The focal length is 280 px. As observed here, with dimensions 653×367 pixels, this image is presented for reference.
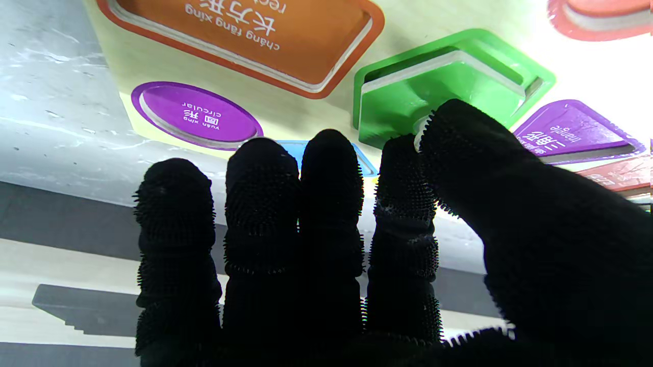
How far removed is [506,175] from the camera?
0.060m

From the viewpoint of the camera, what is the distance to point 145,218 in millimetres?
92

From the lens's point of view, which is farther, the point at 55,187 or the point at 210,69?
the point at 55,187

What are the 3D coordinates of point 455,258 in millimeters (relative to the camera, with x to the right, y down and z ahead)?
(215, 116, 449)

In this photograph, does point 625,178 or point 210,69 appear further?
point 625,178

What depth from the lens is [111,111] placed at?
0.124 meters

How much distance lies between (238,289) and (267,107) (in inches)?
2.51

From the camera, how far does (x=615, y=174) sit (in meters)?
0.121

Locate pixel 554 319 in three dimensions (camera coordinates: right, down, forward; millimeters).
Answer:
(41, 23, 48)

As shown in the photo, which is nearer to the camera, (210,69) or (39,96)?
(210,69)

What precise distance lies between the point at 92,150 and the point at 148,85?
116 mm

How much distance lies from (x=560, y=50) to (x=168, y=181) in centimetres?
11.6

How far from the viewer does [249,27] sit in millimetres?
72

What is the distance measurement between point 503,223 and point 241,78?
0.082 metres

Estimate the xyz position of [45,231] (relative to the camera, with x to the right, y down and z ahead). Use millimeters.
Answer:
(-304, 49, 302)

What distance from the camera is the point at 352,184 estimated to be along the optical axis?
0.310ft

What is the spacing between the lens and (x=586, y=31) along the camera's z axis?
0.062m

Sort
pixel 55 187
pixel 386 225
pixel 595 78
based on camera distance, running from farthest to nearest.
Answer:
pixel 55 187 → pixel 386 225 → pixel 595 78

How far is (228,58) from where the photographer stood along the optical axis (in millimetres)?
81

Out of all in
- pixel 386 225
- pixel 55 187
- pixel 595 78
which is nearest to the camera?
pixel 595 78

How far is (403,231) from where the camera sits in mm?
107

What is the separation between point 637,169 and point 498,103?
87 mm

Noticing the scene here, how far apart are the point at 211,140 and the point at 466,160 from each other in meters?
0.111
